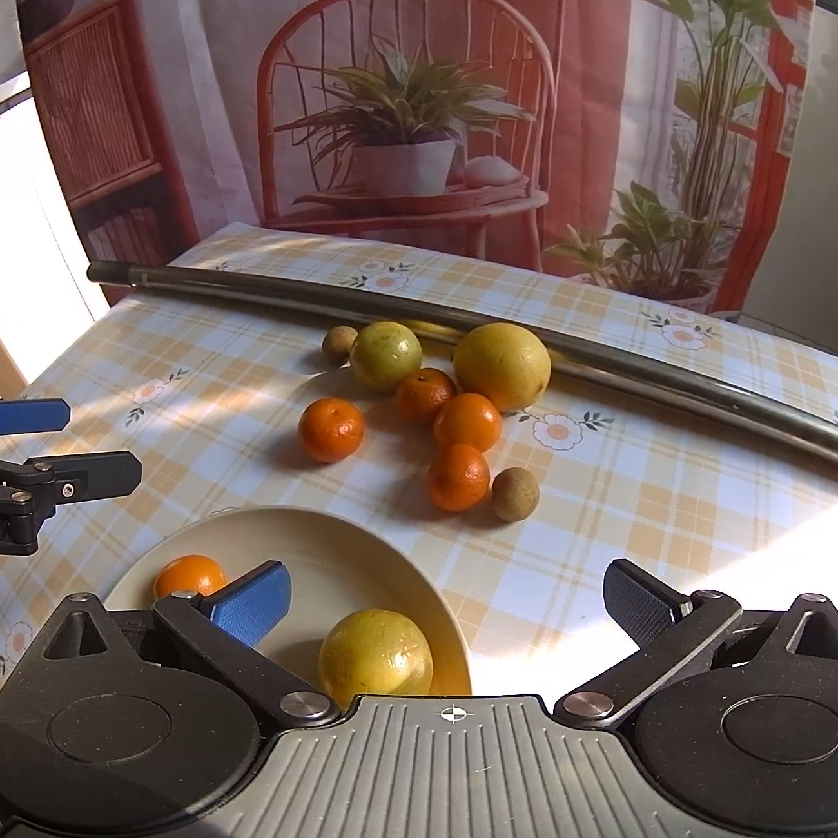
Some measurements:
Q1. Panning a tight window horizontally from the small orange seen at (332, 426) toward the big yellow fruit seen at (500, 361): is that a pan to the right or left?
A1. Right.

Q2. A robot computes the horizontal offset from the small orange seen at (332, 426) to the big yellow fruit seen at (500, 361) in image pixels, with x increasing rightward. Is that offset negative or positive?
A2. Positive.

